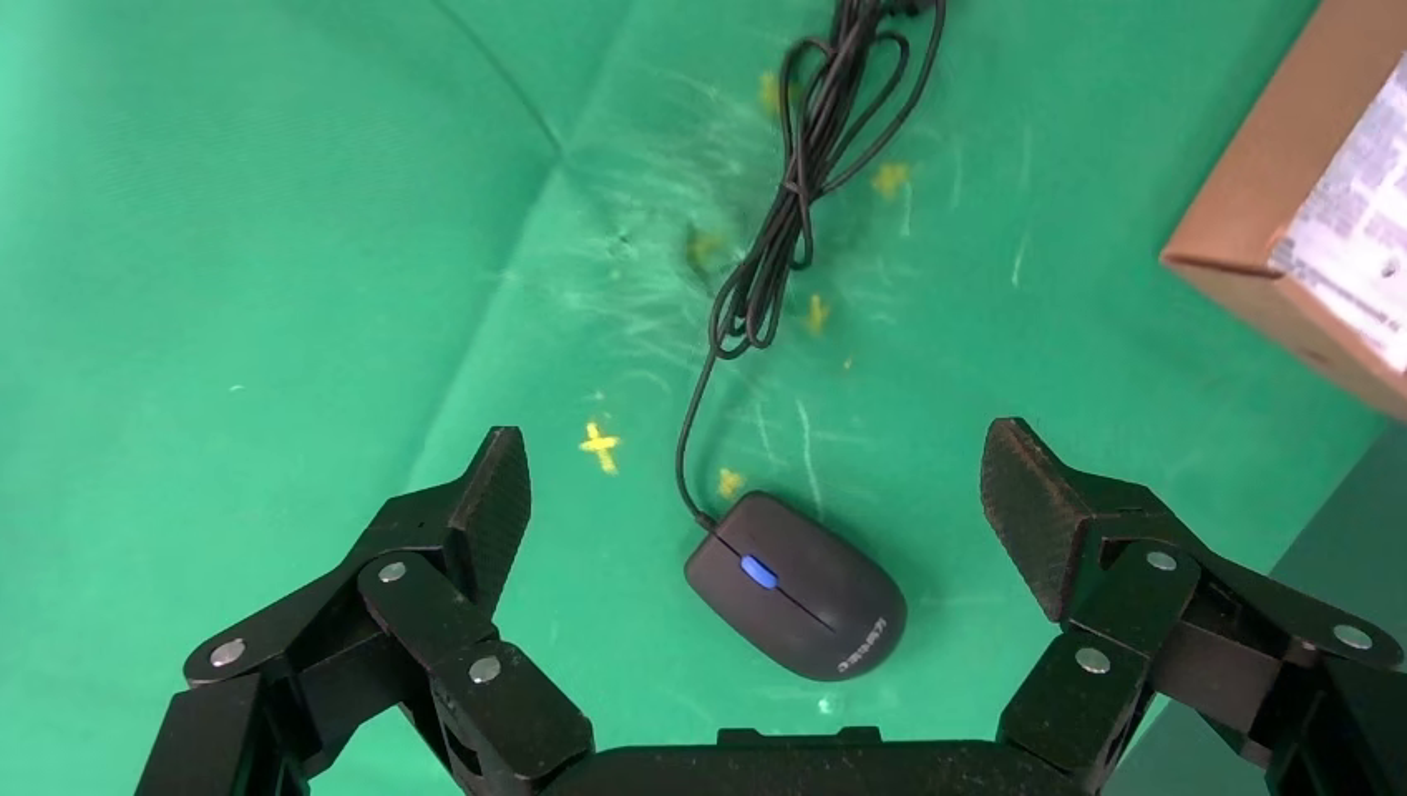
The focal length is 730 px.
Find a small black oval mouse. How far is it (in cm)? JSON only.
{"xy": [798, 592], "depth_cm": 30.5}
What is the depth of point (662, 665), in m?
0.33
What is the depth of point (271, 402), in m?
0.25
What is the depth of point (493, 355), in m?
0.27
